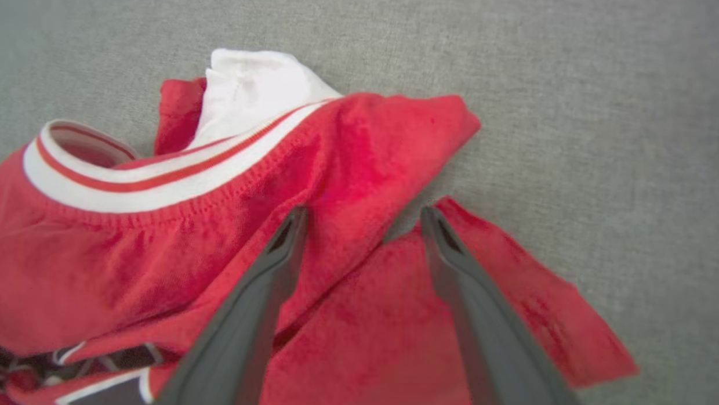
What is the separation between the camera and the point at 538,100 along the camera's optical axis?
12.8cm

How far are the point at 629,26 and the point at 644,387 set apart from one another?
6.38 inches

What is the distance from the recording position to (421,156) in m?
0.101

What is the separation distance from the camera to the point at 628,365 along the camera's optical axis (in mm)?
105

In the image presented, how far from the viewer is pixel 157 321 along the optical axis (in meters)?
0.106

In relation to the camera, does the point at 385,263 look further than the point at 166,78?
No

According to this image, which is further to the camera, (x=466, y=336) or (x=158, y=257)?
(x=158, y=257)

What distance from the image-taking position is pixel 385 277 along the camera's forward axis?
120mm

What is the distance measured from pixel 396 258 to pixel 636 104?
129 millimetres

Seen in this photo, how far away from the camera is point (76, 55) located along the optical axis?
0.633 feet

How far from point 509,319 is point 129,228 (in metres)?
0.121

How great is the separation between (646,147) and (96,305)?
0.224 meters

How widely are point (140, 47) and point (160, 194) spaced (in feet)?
0.492

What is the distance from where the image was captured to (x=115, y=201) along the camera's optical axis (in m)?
0.097

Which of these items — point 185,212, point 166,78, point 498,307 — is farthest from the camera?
point 166,78

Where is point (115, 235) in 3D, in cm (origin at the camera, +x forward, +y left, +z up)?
(9.7, 8.6, -1.2)

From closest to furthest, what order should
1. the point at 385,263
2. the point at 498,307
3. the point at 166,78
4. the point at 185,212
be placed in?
the point at 498,307 < the point at 185,212 < the point at 385,263 < the point at 166,78

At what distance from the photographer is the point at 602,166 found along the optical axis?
11.8cm

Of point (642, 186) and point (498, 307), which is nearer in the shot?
point (498, 307)

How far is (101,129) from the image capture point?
173mm

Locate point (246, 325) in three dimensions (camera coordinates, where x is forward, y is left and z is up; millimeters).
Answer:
(65, 26, -28)

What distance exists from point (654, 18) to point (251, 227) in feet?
0.695

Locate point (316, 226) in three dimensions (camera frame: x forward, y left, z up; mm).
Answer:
(112, 17, -9)
